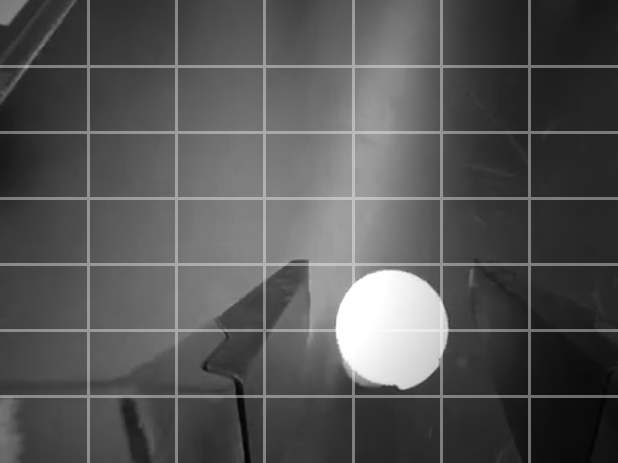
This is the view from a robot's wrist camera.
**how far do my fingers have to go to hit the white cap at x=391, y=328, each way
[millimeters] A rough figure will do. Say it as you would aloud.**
left: three millimetres, down: six millimetres and back: ten millimetres

